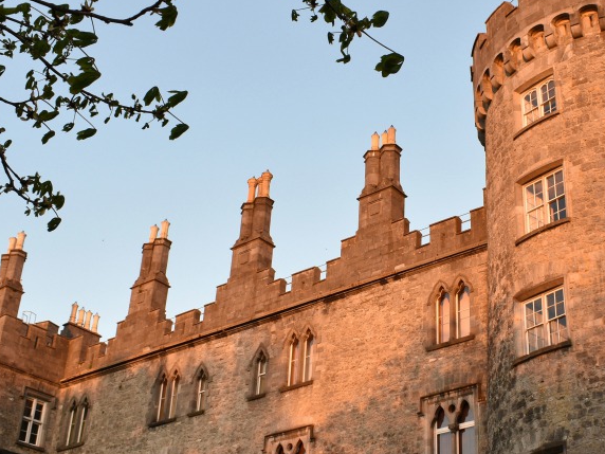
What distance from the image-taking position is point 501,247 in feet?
62.9

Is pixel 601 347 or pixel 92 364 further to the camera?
pixel 92 364

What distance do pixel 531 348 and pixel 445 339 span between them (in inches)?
127

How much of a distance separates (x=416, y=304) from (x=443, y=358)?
1644 mm

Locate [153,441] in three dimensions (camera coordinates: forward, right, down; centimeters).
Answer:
(2588, -384, 561)

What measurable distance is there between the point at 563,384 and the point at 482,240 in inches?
199

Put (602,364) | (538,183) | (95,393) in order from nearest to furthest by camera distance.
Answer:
(602,364) → (538,183) → (95,393)

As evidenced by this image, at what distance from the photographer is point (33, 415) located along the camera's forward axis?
29451 mm

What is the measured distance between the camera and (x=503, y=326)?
715 inches

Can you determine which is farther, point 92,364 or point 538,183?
point 92,364

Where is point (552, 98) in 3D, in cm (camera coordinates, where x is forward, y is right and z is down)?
(1950, 510, -262)

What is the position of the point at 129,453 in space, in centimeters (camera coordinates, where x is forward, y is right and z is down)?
(2642, -456, 602)

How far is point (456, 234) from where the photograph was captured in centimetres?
2124

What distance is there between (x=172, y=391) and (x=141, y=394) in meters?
1.23

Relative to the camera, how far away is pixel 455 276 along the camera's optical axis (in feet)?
68.2

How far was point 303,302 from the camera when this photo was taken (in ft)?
77.9

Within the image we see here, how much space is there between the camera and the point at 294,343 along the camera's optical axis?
2366cm

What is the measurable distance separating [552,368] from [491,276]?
3265 millimetres

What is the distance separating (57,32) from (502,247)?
44.3 ft

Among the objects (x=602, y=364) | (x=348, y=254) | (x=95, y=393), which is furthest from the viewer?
(x=95, y=393)

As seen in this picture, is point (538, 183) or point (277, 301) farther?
point (277, 301)

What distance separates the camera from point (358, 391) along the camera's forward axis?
2129 cm

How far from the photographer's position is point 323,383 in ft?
72.9
